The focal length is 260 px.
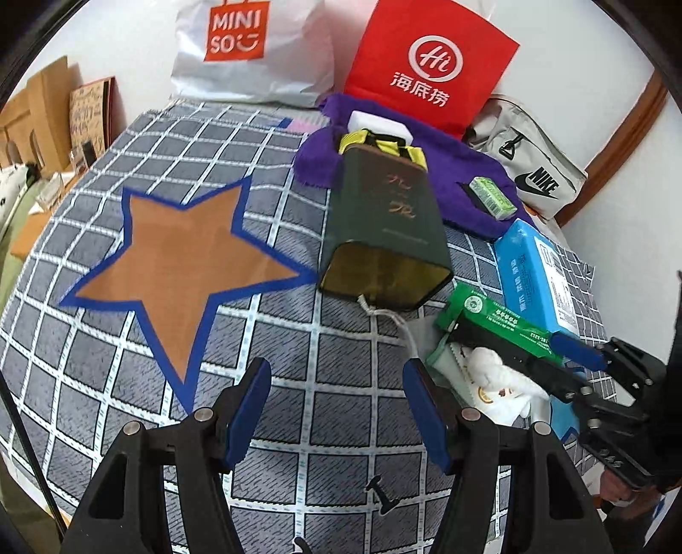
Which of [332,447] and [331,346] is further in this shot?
[331,346]

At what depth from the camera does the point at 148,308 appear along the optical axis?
5.54 inches

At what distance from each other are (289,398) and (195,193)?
0.184 m

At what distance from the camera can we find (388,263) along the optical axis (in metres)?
0.152

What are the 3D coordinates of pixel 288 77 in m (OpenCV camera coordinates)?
(-0.065, -0.294, 0.257)

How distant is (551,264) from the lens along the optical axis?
0.225m

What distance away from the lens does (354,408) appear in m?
0.153

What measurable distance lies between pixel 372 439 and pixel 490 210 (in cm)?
35.1

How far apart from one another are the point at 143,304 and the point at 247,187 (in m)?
0.134

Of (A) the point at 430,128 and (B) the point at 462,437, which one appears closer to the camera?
(B) the point at 462,437

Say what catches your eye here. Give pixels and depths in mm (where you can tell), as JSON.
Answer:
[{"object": "purple towel", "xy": [465, 171], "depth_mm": 369}, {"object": "red paper bag", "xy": [431, 64]}, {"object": "white Miniso bag", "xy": [247, 47]}, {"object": "dark green box", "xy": [384, 222], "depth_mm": 150}, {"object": "checked bedcover", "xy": [299, 341], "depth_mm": 165}, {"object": "grey Nike bag", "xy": [529, 171], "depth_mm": 365}]

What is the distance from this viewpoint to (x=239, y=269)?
0.173m

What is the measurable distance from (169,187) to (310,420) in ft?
0.732

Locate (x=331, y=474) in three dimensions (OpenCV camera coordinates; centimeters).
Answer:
(-0.3, 10.6, 12.9)

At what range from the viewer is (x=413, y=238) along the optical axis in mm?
152

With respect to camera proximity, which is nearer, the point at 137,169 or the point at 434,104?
the point at 137,169

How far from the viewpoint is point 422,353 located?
0.616ft

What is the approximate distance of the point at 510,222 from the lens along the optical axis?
330mm
